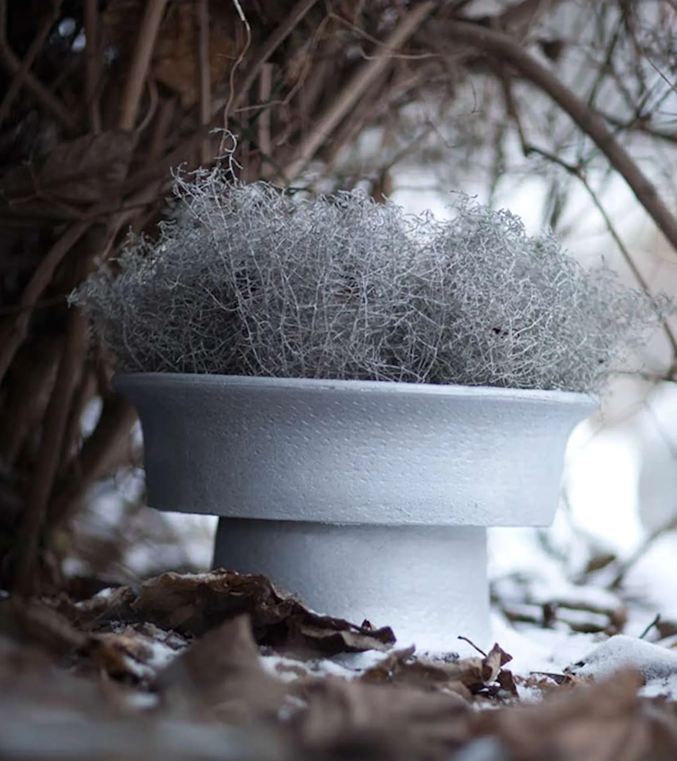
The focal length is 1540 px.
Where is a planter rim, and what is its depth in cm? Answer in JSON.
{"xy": [349, 384], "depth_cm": 81.8}
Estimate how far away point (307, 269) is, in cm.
84.6
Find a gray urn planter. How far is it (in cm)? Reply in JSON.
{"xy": [359, 487], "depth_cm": 84.5}
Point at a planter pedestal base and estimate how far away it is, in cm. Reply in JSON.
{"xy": [374, 575], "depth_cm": 87.2}
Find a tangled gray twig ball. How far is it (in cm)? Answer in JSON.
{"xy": [360, 293], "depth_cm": 83.8}
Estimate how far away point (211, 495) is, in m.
0.863
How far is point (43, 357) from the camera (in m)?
1.161
